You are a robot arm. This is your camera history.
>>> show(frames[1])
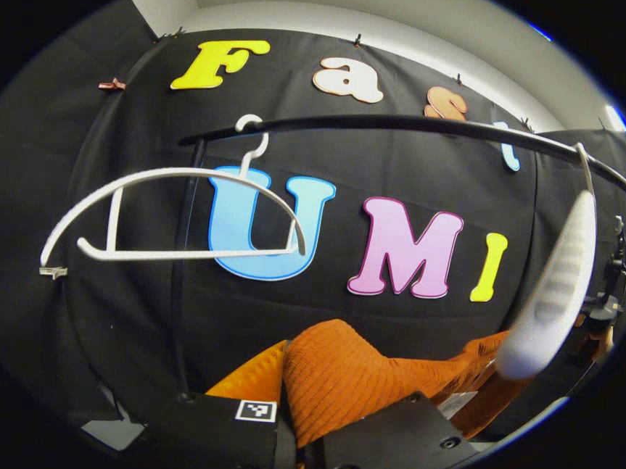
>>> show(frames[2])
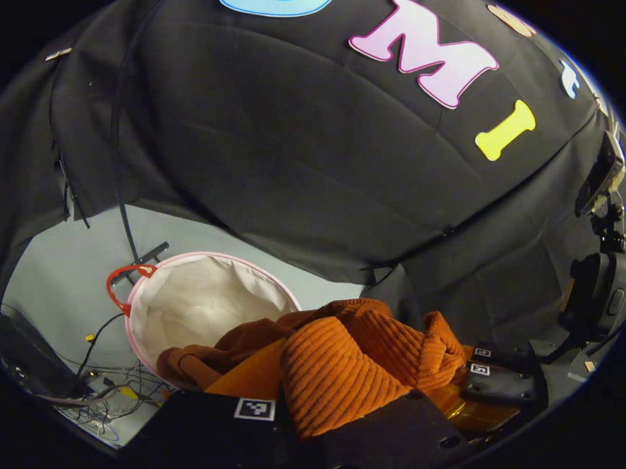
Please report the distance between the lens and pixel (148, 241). 79.3 cm
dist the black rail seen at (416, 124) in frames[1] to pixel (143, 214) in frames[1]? 66.7 cm
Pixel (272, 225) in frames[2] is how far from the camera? 92.0 cm
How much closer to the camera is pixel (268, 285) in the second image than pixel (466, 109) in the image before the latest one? 13.9 cm
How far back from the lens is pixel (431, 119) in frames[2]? 50.7 cm
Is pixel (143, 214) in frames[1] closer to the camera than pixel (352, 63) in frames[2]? no
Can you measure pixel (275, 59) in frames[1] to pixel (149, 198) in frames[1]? 64.1 cm
